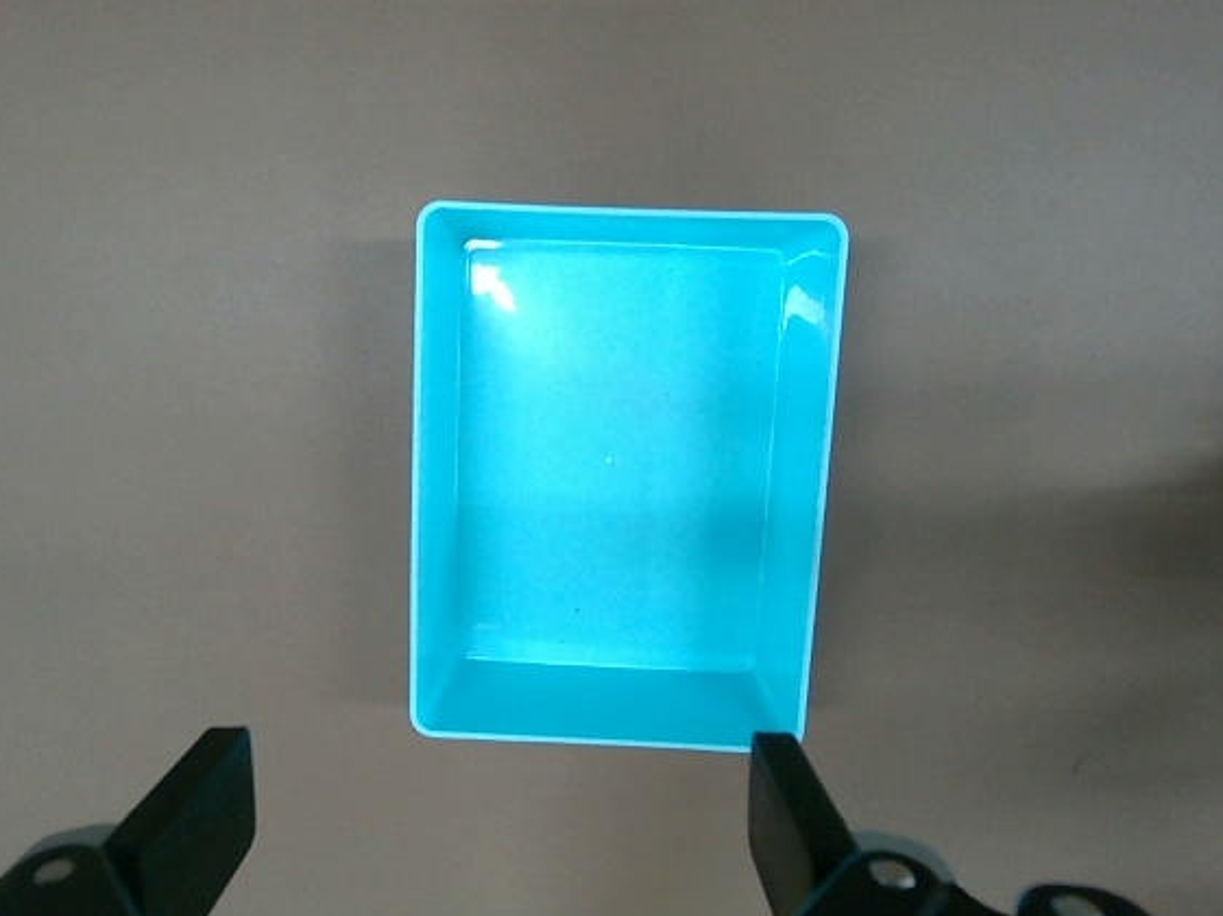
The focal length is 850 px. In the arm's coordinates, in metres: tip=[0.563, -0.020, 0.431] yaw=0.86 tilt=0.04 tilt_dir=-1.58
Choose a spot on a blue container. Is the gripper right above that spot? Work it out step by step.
Blue container: pixel (626, 369)
Where the gripper would land: (560, 477)
Error right in the picture ~ 0.047 m
Error up in the picture ~ 0.075 m
Picture right, in the arm's axes = (cos(yaw), sin(yaw)) = (cos(0.86), sin(0.86)) = (0.652, 0.758)
Picture up, in the arm's axes = (-sin(yaw), cos(yaw)) = (-0.758, 0.652)
Move = error right * picture right + error up * picture up = 0.047 * (0.652, 0.758) + 0.075 * (-0.758, 0.652) = (-0.026, 0.085) m
Target = tip + move = (0.563, -0.020) + (-0.026, 0.085) = (0.537, 0.065) m
Distance to move = sqrt((-0.026)**2 + 0.085**2) = 0.089 m
Lined up (within 0.02 m)? 0.089 >= 0.02, so no
